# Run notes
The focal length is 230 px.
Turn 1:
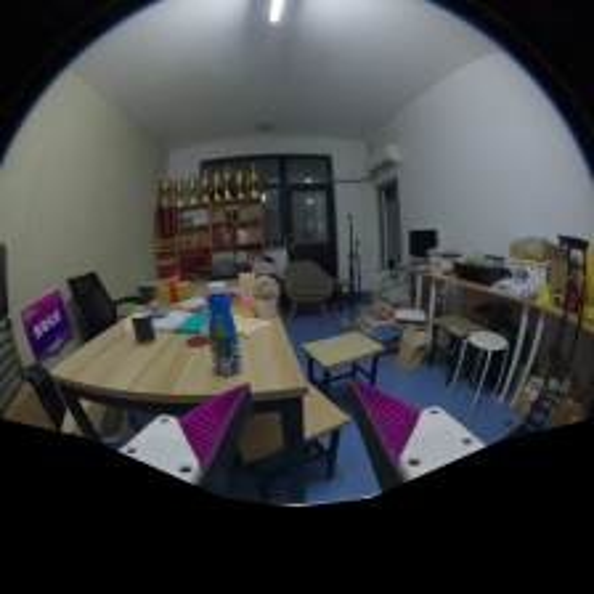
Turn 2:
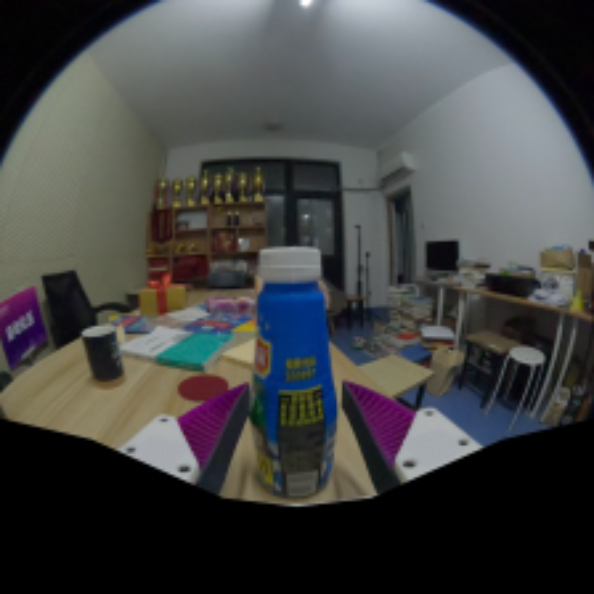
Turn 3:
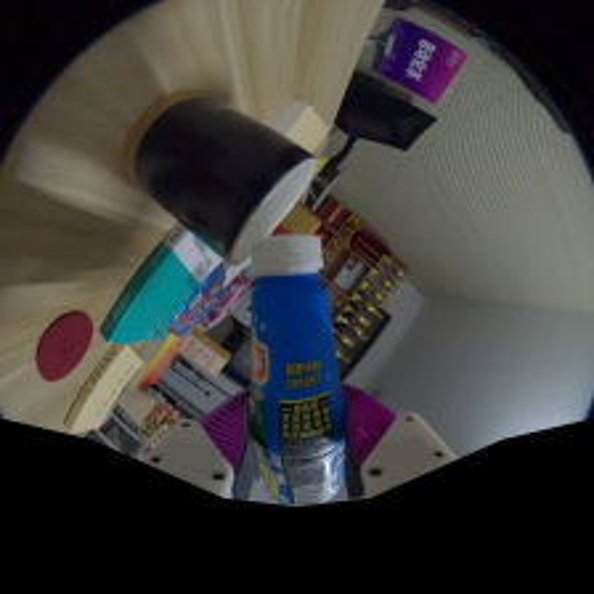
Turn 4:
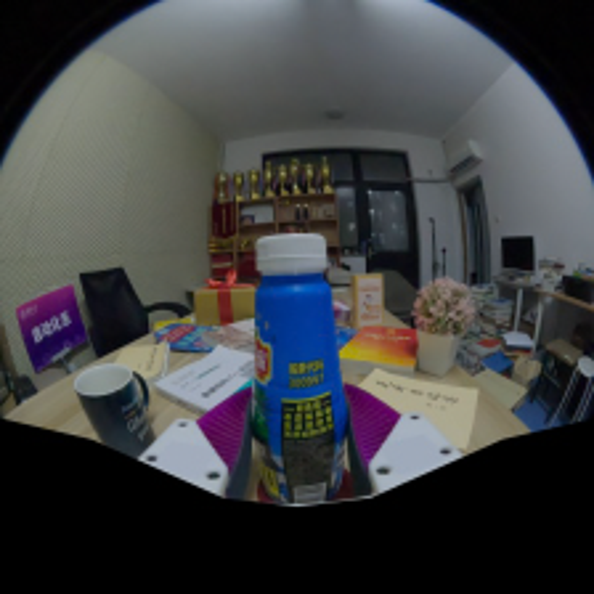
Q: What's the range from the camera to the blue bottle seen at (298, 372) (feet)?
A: 0.3ft
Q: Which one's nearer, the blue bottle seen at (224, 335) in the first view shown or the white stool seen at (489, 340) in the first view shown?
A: the blue bottle
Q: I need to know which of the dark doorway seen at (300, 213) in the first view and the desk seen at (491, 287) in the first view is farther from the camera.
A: the dark doorway
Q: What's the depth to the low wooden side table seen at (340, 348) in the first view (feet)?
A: 4.3ft
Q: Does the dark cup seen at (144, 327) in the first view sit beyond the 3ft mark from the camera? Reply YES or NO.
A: NO
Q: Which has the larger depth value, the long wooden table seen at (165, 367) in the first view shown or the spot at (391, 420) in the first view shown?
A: the long wooden table seen at (165, 367) in the first view shown
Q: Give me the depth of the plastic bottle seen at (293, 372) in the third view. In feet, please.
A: 0.4ft
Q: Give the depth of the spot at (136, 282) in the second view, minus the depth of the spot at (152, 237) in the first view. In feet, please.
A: -1.7ft
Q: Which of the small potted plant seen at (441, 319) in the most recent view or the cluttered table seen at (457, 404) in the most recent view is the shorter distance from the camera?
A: the cluttered table
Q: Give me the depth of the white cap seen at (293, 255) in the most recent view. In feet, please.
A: 0.3ft
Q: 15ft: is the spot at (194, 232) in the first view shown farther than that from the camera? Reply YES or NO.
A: NO
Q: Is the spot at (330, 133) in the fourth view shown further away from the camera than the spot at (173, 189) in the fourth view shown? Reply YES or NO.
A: YES
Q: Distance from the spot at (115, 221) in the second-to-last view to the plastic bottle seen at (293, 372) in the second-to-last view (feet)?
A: 0.6ft
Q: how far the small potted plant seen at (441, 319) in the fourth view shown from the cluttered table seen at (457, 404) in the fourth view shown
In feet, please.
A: 0.5ft
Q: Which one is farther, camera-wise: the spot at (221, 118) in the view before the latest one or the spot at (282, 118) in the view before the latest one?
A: the spot at (282, 118) in the view before the latest one
